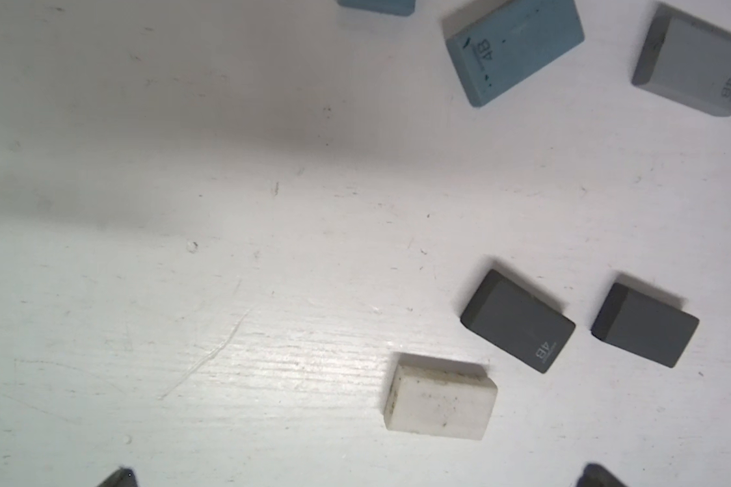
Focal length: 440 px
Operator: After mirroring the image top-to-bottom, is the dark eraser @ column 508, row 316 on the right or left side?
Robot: right
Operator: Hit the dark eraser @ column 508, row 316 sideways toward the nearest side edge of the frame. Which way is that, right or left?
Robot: right
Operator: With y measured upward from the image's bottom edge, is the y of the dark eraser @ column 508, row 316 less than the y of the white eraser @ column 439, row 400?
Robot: no
